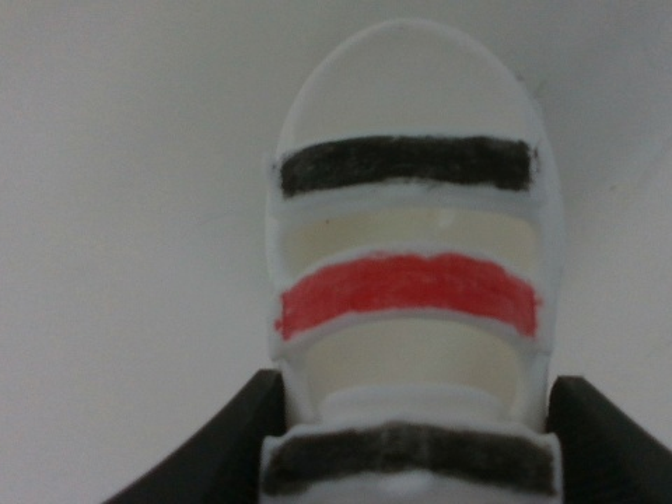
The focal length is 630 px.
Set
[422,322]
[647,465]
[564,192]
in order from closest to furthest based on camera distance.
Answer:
[647,465], [422,322], [564,192]

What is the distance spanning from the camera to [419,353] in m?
0.103

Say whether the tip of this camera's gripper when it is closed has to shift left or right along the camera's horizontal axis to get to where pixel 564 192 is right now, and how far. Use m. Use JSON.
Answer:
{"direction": "right", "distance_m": 0.037}

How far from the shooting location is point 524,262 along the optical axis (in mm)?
113

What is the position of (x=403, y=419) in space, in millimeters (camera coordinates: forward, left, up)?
(93, -10, -25)

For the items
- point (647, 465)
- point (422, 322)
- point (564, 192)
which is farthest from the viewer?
point (564, 192)

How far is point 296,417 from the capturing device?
109 mm

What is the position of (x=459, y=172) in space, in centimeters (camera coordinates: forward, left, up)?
(10.7, -2.1, 1.4)

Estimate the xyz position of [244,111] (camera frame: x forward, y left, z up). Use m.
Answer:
(0.146, 0.021, 0.032)

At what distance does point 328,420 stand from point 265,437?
0.034 ft

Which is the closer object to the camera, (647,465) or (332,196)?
(647,465)

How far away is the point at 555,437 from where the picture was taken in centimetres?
10.7

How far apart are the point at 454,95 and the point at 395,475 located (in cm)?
6.5

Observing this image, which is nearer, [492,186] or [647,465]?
[647,465]

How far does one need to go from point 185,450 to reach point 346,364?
29 mm

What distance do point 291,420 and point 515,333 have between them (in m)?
0.041

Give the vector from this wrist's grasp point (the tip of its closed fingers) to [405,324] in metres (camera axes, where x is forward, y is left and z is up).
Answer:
(-0.014, 0.004, 0.019)

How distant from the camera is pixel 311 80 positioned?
0.125 metres

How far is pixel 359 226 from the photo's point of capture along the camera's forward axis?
110mm

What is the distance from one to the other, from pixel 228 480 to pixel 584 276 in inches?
3.65

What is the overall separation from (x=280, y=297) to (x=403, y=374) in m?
0.027

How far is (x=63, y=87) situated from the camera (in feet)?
0.503

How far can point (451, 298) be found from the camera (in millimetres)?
104

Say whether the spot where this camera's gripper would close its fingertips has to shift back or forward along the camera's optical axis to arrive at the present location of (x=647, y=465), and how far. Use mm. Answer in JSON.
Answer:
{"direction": "back", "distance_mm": 37}

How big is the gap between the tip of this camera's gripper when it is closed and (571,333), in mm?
47

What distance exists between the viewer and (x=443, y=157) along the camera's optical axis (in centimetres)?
10.8

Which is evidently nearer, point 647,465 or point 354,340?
point 647,465
